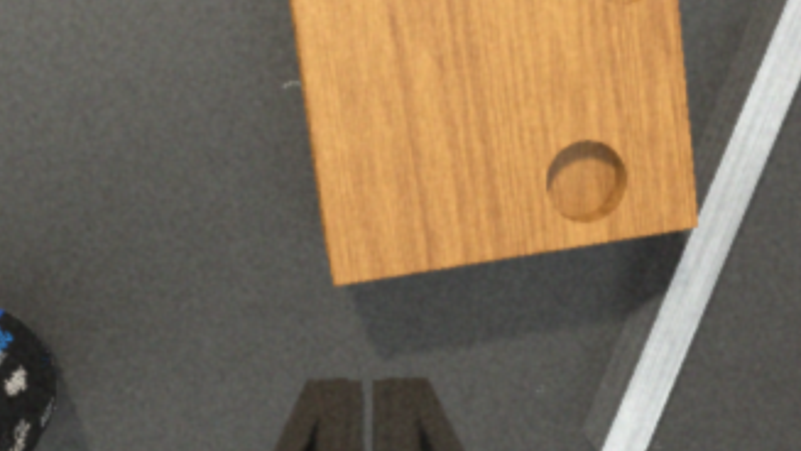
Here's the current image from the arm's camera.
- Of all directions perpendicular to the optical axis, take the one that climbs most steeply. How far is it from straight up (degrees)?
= 76
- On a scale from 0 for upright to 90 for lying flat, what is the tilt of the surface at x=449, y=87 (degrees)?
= 90
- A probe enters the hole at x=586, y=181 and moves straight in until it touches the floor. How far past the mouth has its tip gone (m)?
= 0.009
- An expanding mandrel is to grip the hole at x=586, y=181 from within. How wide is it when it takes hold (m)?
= 0.022
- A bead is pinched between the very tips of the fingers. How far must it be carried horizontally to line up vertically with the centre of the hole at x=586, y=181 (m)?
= 0.069
